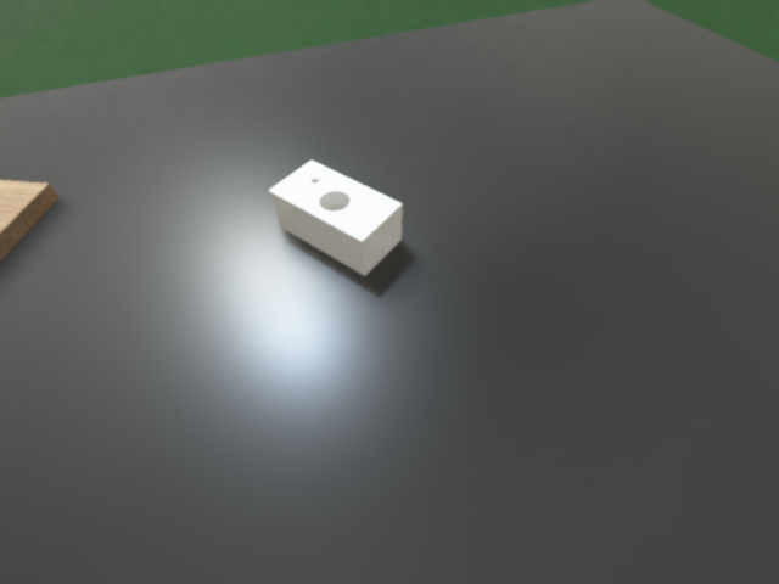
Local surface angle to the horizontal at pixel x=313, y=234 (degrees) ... 90
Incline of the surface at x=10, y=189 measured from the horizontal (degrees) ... 0
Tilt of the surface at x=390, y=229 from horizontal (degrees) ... 90
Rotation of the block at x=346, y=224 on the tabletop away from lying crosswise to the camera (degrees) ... 36
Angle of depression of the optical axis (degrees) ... 53
